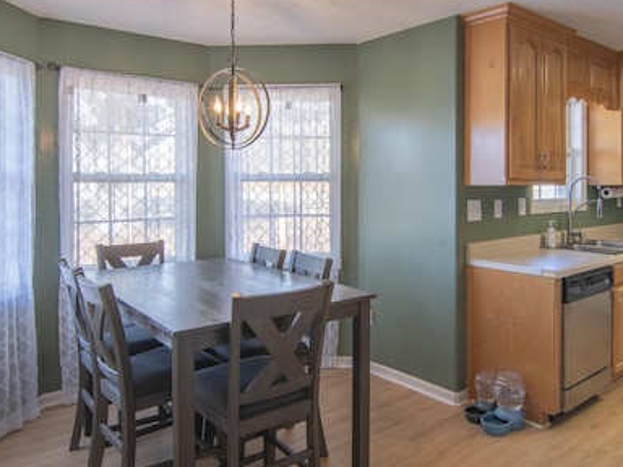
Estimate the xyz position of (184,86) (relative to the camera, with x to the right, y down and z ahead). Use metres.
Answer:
(-0.88, -1.02, 4.01)

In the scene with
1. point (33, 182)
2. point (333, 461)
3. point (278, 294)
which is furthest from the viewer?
point (33, 182)

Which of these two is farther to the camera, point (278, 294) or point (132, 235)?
point (132, 235)

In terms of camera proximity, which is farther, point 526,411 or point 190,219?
point 190,219

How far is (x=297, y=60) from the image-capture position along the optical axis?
13.5ft

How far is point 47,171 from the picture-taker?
142 inches

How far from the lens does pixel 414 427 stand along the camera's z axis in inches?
122

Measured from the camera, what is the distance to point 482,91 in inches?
130

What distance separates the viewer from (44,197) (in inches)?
142

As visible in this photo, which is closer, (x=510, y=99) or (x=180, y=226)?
(x=510, y=99)

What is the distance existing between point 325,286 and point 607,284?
213 cm

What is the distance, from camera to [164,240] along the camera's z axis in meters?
3.99

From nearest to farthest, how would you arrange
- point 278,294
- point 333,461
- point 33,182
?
1. point 278,294
2. point 333,461
3. point 33,182

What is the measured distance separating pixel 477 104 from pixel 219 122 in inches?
61.7

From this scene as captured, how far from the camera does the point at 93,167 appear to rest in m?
3.73

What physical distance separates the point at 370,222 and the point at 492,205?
89 centimetres

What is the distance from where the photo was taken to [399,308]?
3.78 meters

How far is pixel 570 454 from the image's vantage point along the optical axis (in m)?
2.69

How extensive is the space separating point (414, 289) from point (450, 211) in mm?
607

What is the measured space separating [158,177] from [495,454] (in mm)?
2775

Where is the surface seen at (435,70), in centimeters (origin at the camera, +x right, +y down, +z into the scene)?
(79, -104, 348)

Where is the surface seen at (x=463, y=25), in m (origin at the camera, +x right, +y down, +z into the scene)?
(0.94, -1.28, 3.36)

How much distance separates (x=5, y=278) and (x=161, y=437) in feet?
4.03
